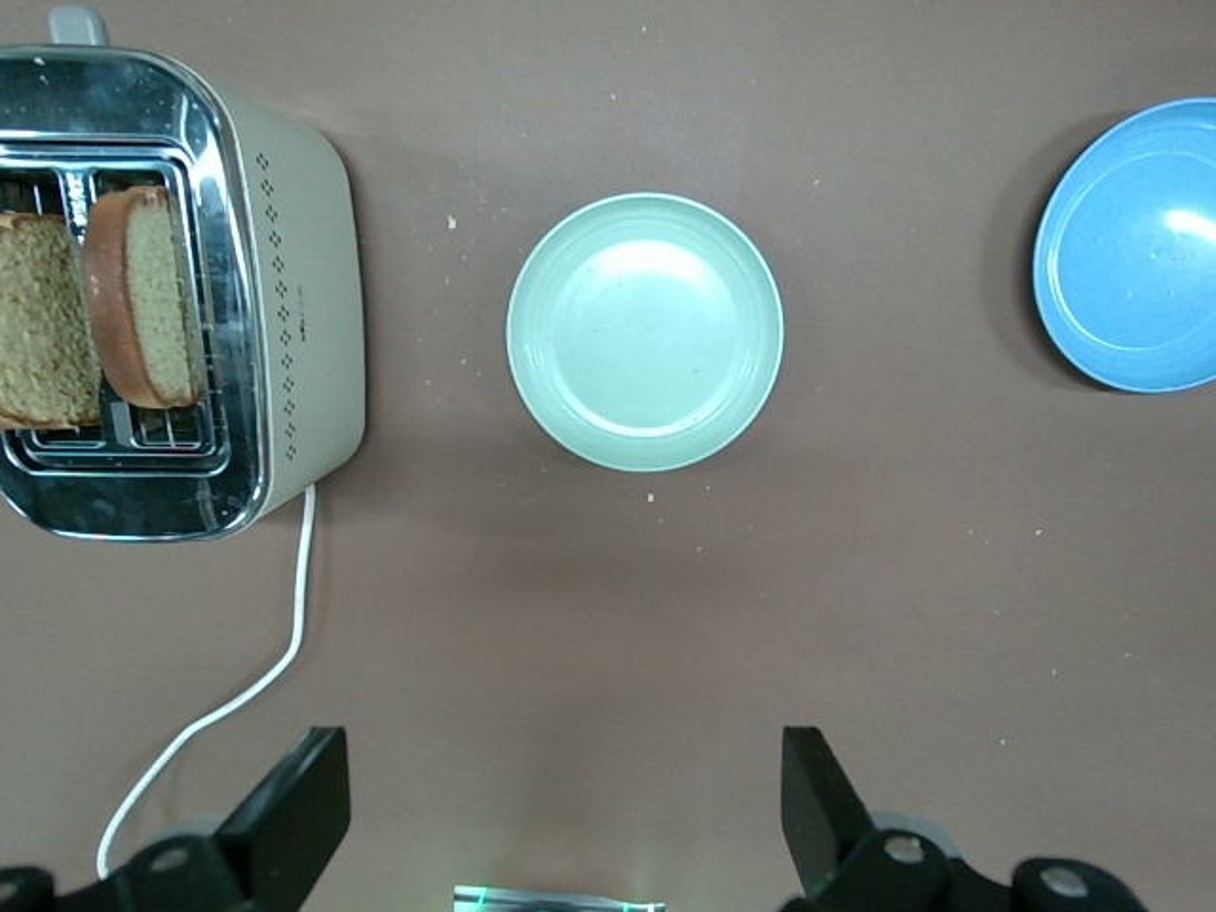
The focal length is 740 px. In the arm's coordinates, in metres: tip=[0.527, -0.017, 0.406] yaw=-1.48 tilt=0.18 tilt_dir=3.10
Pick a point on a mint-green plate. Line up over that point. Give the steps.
Mint-green plate: pixel (643, 322)
Going straight down, the gripper lands at: (612, 401)
Error right in the picture ≈ 0.023 m
Error up in the picture ≈ 0.059 m
Picture right, in the arm's axes = (cos(yaw), sin(yaw)) = (cos(-1.48), sin(-1.48)) = (0.091, -0.996)
Picture up, in the arm's axes = (-sin(yaw), cos(yaw)) = (0.996, 0.091)
Move = error right * picture right + error up * picture up = 0.023 * (0.091, -0.996) + 0.059 * (0.996, 0.091) = (0.061, -0.018) m
Target = tip + move = (0.527, -0.017) + (0.061, -0.018) = (0.588, -0.035) m
Distance to move = sqrt(0.061^2 + (-0.018)^2) = 0.064 m
Lined up to begin with (within 0.02 m)? 0.064 >= 0.02, so no
